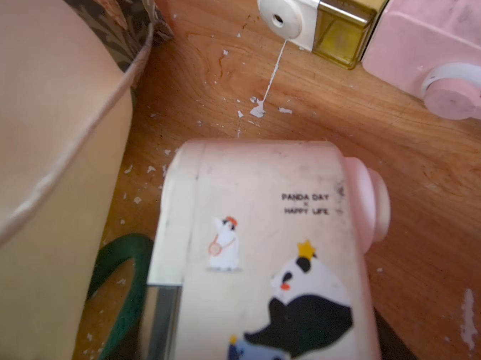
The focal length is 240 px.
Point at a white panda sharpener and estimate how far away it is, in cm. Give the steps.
Position in the image: (273, 217)
Edge pixels: (152, 255), (363, 260)
Size in the image = √((363 − 152)² + (260 − 255)²) = 211 px
True size ≈ 5.8 cm
Distance = focal length × true size ÷ size in the image = 240 × 5.8 ÷ 211 = 6.6 cm
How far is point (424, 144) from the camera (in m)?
0.160
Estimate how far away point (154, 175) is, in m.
0.178
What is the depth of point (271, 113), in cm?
18.0
